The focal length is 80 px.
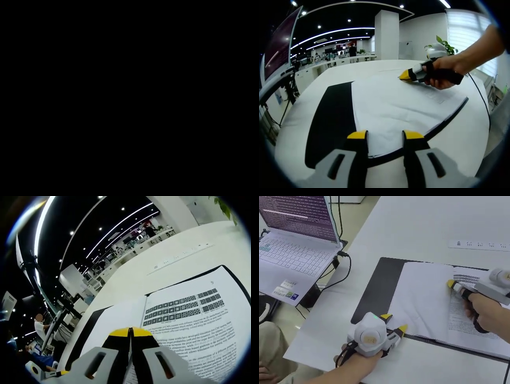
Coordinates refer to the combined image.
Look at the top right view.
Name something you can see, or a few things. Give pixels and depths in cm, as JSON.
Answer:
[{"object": "page", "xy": [396, 106], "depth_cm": 17.6}]

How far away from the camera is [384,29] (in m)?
2.150

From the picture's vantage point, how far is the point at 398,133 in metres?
0.118

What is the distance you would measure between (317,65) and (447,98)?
2.636m

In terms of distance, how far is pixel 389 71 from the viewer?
0.466 m

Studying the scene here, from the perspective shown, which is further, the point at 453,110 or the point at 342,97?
the point at 342,97

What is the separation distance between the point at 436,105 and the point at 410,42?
3.386m

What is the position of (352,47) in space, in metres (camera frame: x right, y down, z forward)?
(-1.729, -2.463, 3.591)

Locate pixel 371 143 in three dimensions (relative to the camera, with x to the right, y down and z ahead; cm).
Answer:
(-2.0, 7.2, 10.3)

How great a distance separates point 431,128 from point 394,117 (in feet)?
0.238

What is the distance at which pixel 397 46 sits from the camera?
268.6 centimetres

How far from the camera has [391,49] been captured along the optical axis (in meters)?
2.634

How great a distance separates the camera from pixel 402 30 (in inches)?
119.47

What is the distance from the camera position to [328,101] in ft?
0.649

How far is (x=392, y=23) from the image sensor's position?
2131 mm

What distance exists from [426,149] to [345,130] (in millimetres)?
126

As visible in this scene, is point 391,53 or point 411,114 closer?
point 411,114

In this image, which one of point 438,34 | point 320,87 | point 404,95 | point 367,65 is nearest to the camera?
point 404,95
